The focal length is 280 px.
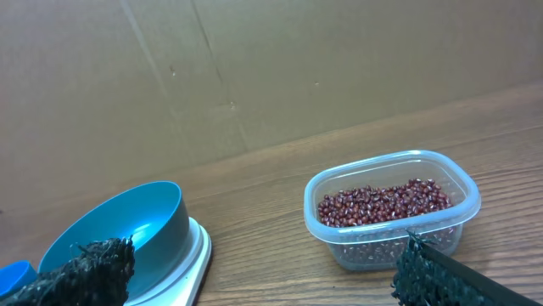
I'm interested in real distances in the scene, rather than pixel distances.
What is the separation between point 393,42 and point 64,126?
2.569 feet

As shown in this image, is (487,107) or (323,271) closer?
(323,271)

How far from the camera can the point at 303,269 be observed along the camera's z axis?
12.21 inches

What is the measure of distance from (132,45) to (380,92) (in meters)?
0.53

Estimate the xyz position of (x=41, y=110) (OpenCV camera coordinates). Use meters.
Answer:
(-0.559, -0.102, 0.670)

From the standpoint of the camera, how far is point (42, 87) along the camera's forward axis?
2.111ft

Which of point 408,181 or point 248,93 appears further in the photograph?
point 248,93

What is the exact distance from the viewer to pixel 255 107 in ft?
2.01

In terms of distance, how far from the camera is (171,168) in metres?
0.70

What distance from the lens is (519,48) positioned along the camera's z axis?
0.51 metres

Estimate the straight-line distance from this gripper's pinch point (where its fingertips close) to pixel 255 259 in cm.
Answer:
27.2

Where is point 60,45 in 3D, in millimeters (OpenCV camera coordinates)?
(-456, -232, 596)

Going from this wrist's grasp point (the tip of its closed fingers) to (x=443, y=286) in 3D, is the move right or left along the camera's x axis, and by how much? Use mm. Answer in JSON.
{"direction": "right", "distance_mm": 47}

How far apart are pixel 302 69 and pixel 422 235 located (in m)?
0.42

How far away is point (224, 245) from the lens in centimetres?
39.1

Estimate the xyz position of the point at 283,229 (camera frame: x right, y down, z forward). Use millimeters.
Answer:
(20, 107, 379)

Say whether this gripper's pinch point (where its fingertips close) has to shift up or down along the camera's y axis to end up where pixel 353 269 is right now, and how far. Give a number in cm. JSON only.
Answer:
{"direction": "down", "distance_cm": 8.7}

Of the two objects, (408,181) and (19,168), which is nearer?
(408,181)

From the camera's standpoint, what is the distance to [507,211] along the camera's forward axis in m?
0.29

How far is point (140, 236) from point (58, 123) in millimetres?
487

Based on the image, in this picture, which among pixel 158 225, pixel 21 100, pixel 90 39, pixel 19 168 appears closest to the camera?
pixel 158 225

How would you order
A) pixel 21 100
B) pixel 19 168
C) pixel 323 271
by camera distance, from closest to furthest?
pixel 323 271
pixel 21 100
pixel 19 168

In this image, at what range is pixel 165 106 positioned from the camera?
0.63 m

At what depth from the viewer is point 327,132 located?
61.7 cm

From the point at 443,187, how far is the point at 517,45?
0.42 meters

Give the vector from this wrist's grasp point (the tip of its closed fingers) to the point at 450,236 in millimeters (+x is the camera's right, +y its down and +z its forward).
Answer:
(162, 41, 148)

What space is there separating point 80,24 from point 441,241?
0.73m
